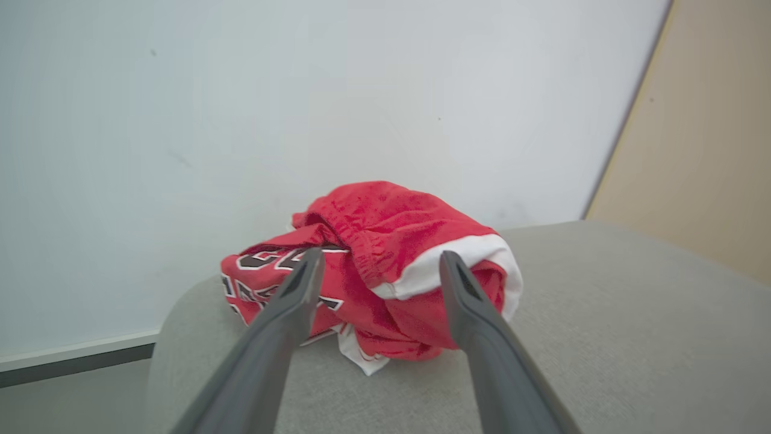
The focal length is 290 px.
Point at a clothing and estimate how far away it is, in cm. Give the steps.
Position in the image: (392, 320)
Opposite edges: (326, 196), (414, 360)
Span in the image = √((414 − 326)² + (360 − 196)²) = 186 px
Real span ≈ 16.2 cm
Depth = focal length × real span ÷ span in the image = 290 × 16.2 ÷ 186 = 25.3 cm
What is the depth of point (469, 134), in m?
0.74
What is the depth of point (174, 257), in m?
0.57
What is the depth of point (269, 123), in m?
0.54
